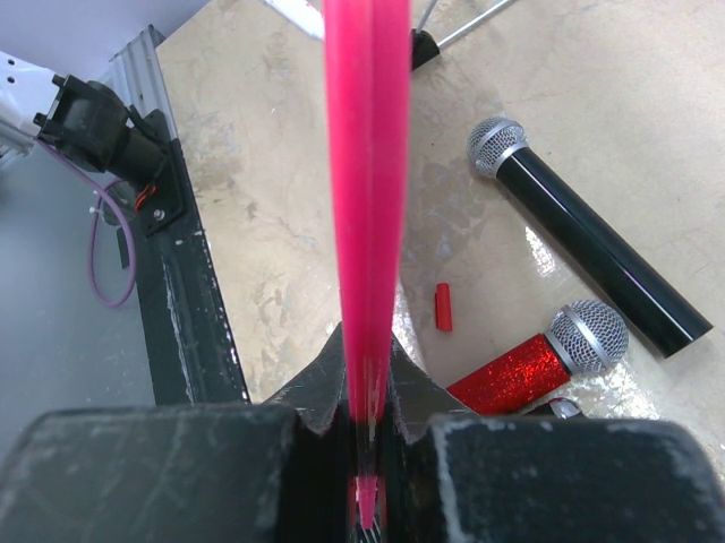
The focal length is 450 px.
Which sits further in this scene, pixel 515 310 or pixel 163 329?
pixel 163 329

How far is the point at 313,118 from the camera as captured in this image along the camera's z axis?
515 mm

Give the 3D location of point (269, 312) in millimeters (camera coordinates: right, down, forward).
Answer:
(-106, 35, 462)

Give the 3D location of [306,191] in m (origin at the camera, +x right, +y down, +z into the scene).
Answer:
(-0.071, -0.095, 0.488)

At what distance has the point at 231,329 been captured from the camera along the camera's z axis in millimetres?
476

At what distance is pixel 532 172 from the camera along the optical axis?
349mm

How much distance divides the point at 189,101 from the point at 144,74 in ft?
0.453

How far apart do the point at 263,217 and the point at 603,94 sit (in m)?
0.356

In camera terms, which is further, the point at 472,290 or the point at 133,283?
the point at 133,283

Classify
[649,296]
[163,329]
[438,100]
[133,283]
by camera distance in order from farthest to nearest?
[133,283], [163,329], [438,100], [649,296]

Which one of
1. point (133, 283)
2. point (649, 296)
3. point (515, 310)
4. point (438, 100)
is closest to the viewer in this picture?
point (649, 296)

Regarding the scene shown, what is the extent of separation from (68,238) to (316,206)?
1.381 feet

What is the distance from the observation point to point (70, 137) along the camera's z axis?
18.20 inches

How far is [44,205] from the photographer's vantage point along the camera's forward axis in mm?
699

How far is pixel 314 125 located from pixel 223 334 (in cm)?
25.7

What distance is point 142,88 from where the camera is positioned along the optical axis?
683 mm

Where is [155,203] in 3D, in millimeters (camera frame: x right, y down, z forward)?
(-280, -98, 574)

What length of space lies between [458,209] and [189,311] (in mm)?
318

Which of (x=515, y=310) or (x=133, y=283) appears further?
(x=133, y=283)

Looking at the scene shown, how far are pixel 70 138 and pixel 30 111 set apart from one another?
40 millimetres

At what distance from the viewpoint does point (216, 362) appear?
0.469 m

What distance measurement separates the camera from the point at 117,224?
60.4cm

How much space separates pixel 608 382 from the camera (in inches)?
12.51
